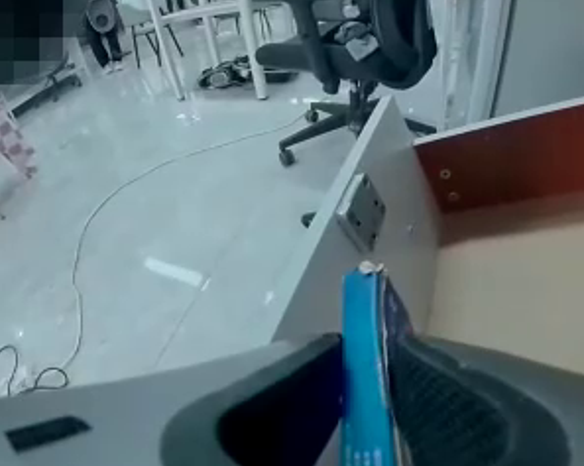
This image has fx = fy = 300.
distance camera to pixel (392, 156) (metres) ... 0.224
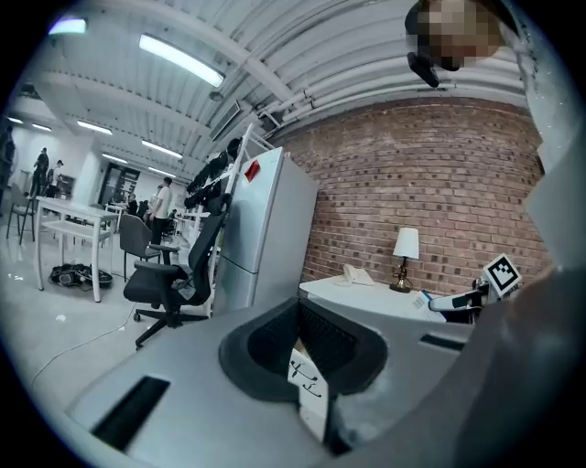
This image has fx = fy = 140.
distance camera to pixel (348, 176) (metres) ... 1.146
